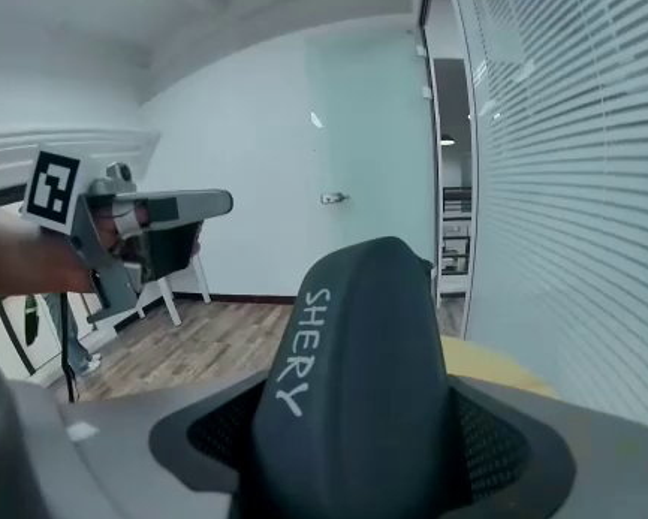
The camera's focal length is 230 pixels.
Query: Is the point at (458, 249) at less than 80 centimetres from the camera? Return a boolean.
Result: false
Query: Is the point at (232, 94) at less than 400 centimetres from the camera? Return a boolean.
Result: true
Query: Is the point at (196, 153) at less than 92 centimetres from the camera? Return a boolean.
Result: false
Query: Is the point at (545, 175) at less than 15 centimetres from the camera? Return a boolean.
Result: false
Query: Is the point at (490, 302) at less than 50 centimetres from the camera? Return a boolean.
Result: false
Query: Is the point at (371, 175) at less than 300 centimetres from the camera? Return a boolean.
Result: true
